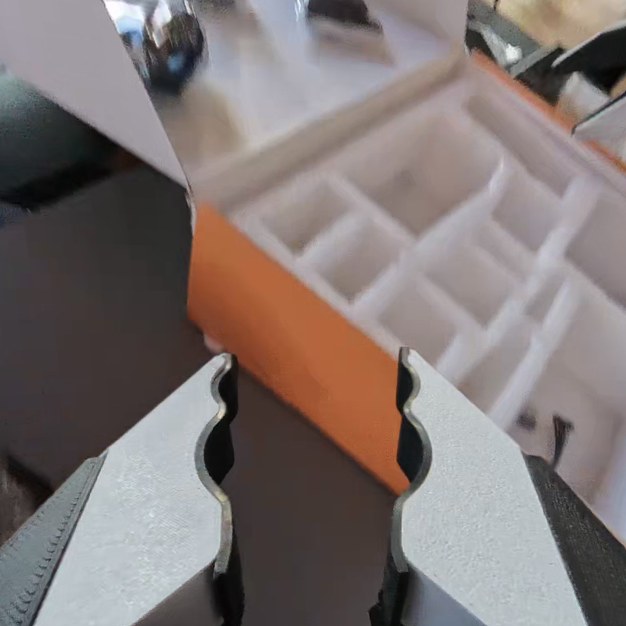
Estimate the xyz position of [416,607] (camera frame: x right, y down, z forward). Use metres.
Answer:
(0.016, 0.044, 0.063)

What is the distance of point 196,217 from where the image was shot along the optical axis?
9.13 inches

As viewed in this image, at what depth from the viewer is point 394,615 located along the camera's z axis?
0.069 m

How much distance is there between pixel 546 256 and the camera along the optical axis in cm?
32.2

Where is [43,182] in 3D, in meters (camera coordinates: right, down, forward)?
(-0.171, -0.079, 0.323)

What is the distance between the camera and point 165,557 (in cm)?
6.7

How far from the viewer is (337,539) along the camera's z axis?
0.230m

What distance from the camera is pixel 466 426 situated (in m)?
0.097

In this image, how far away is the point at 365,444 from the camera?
247 mm

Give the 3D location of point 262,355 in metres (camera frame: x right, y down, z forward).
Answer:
(-0.027, 0.026, 0.259)

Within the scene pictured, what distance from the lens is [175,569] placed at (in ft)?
0.214

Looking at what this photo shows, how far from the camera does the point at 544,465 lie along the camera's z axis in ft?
0.280

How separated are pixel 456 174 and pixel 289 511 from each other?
299 millimetres
